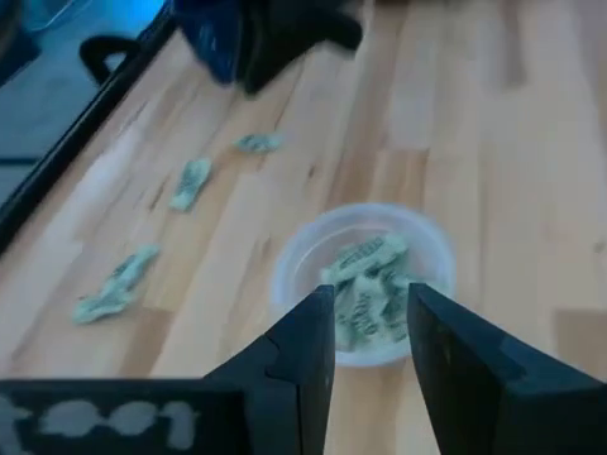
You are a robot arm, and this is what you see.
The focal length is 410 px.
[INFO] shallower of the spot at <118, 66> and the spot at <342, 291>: the spot at <342, 291>
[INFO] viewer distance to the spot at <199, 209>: 15.3 inches
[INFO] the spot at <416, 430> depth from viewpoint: 8.9 inches
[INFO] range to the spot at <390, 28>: 19.7 inches
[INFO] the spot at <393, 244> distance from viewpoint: 10.1 inches
